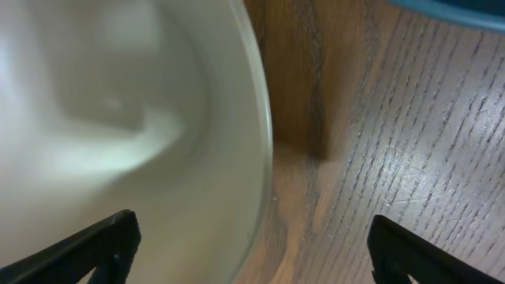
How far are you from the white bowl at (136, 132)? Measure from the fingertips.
I estimate 80 millimetres.
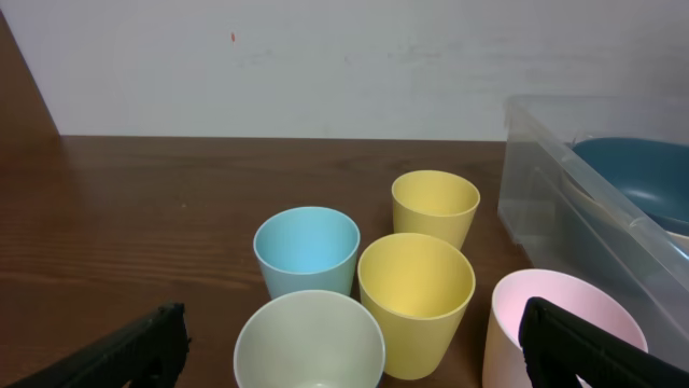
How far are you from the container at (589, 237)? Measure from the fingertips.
I estimate 224 millimetres.
